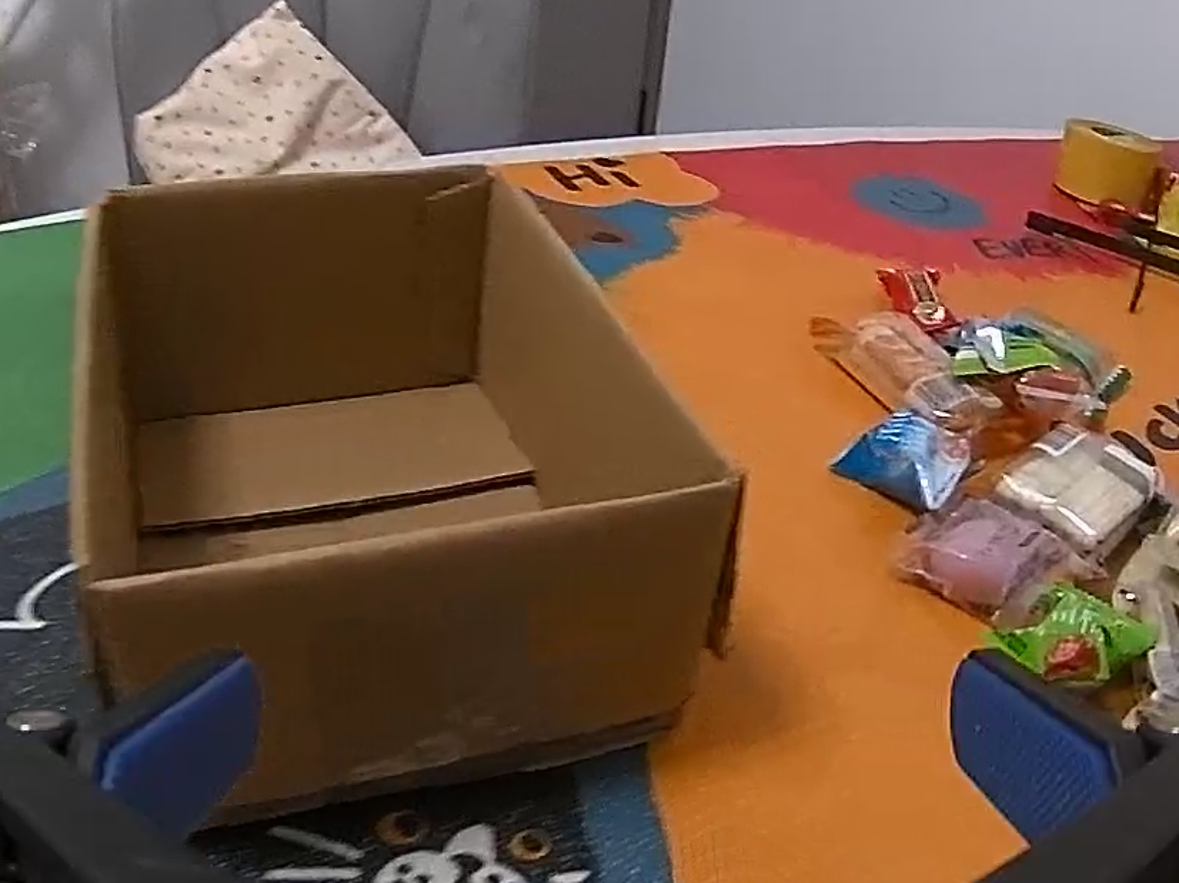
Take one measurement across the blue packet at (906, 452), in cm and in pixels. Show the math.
Physical size: about 3.3 cm
Edges: (885, 496), (923, 419)
Apparent size = sqrt((923 - 885)^2 + (496 - 419)^2) = 86 px
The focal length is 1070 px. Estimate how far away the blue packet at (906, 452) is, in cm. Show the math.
Depth = focal length * physical size / apparent size = 1070 * 3.3 / 86 = 41.1 cm
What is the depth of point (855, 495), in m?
0.410
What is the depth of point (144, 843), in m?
0.071
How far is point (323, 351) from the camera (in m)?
0.398
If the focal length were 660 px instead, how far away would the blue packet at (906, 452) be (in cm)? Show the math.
Depth = focal length * physical size / apparent size = 660 * 3.3 / 86 = 25.3 cm
